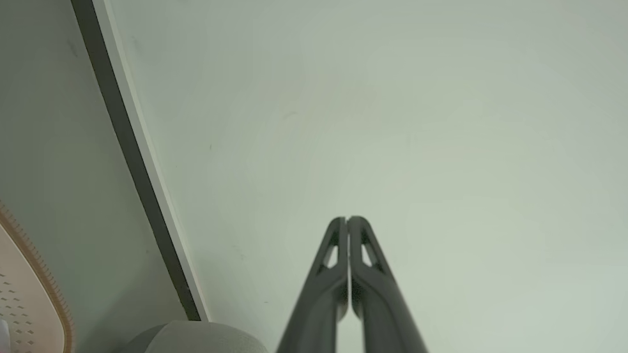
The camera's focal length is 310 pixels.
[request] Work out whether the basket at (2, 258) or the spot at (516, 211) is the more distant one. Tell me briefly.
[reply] The spot at (516, 211) is more distant.
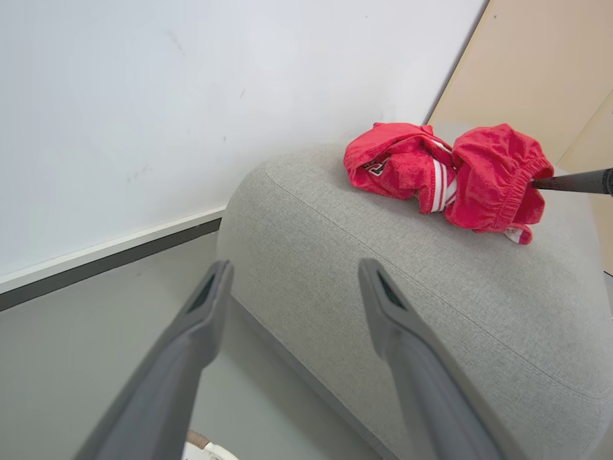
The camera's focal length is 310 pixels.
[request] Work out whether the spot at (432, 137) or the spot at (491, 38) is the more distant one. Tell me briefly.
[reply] The spot at (491, 38) is more distant.
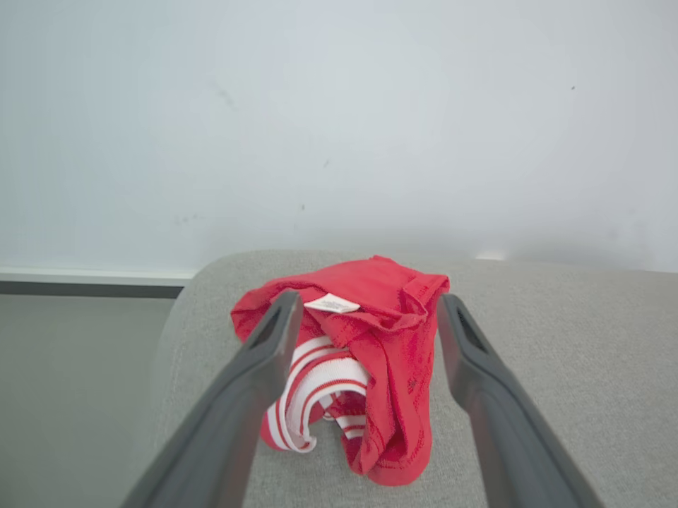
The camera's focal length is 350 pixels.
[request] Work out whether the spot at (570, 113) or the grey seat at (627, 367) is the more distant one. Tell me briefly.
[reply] The spot at (570, 113) is more distant.
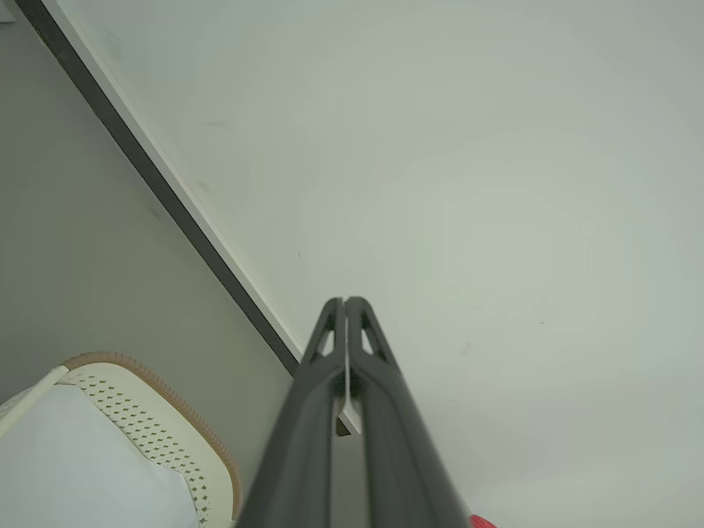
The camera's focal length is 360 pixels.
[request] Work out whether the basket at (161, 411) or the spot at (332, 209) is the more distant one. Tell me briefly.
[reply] The spot at (332, 209) is more distant.
